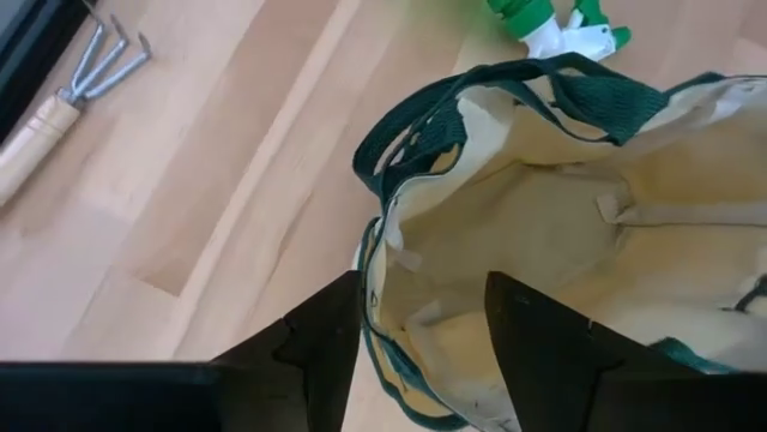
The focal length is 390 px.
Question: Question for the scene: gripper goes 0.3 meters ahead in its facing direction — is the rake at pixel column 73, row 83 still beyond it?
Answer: No.

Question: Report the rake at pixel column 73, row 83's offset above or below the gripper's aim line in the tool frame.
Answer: Up by 0.054 meters.

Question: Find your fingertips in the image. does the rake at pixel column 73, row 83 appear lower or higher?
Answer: Higher.

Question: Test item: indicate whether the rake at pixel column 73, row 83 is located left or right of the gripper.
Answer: left

